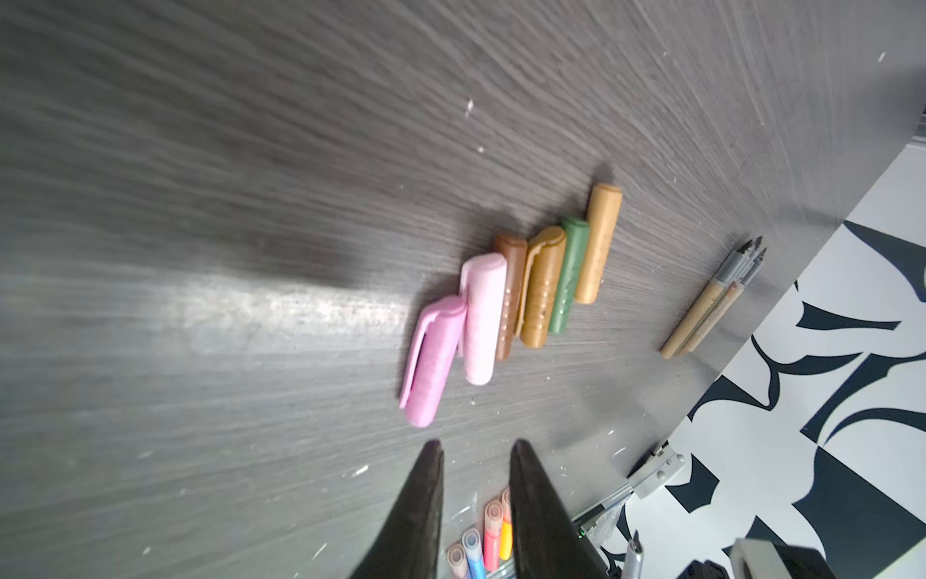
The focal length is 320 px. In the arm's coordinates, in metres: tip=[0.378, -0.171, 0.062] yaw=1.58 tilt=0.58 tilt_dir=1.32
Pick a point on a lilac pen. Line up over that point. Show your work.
Lilac pen: at (442, 318)
Spot straight below the gripper: (406, 353)
Offset right in the image ≈ 0.013 m
Offset up in the image ≈ 0.016 m
Image right, in the arm's axes = (cos(yaw), sin(yaw)) = (cos(1.58), sin(1.58)) = (-0.009, 1.000)
Image up, in the arm's axes = (-sin(yaw), cos(yaw)) = (-1.000, -0.009)
Move = offset right · image right + offset up · image up = 0.013 · (-0.009, 1.000) + 0.016 · (-1.000, -0.009) = (-0.016, 0.013) m
Goal = tip + move = (0.378, -0.171) + (-0.016, 0.013) = (0.362, -0.158) m
Length of the move = √((-0.016)² + 0.013²) = 0.021 m
Lined up before moving (within 0.02 m)? 0.021 ≥ 0.02, so no
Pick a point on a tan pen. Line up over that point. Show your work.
Tan pen: at (605, 199)
Spot straight below the gripper: (406, 353)
Offset right in the image ≈ 0.089 m
Offset up in the image ≈ 0.044 m
Image right, in the arm's axes = (cos(yaw), sin(yaw)) = (cos(1.58), sin(1.58)) = (-0.009, 1.000)
Image up, in the arm's axes = (-sin(yaw), cos(yaw)) = (-1.000, -0.009)
Move = offset right · image right + offset up · image up = 0.089 · (-0.009, 1.000) + 0.044 · (-1.000, -0.009) = (-0.045, 0.089) m
Goal = tip + move = (0.378, -0.171) + (-0.045, 0.089) = (0.333, -0.082) m
Length of the move = √((-0.045)² + 0.089²) = 0.100 m
Lined up before moving (within 0.02 m)? 0.100 ≥ 0.02, so no
